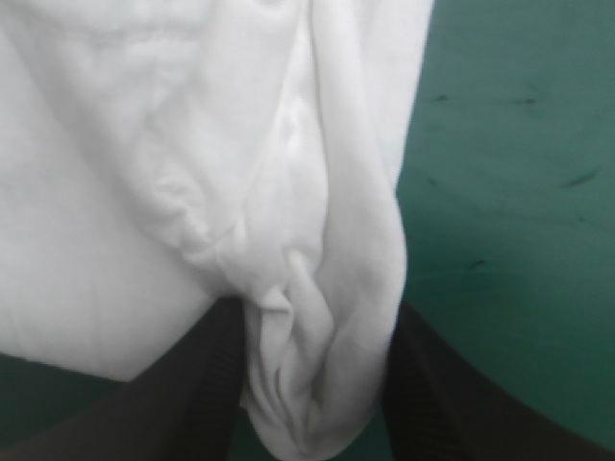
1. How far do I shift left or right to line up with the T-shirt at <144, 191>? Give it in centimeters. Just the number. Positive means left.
+3.6
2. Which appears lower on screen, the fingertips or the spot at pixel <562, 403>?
the spot at pixel <562, 403>
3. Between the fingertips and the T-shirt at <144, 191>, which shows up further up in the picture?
the T-shirt at <144, 191>
